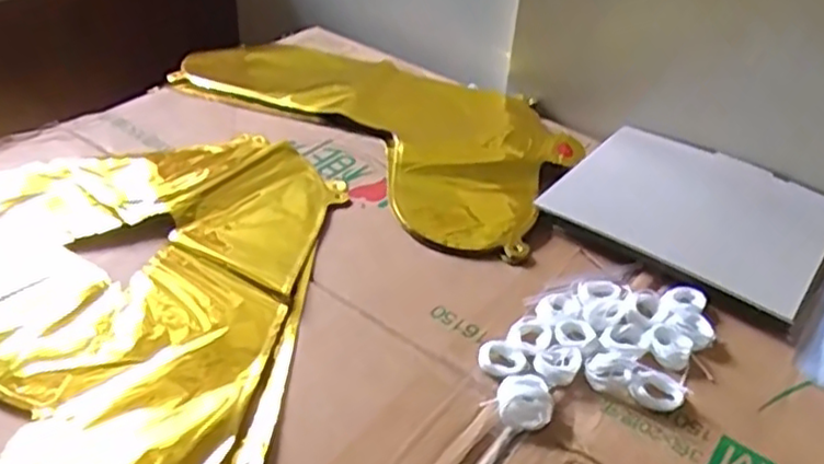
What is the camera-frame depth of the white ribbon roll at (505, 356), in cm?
44.8
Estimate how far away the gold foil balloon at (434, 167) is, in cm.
67.8
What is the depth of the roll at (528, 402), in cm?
42.0
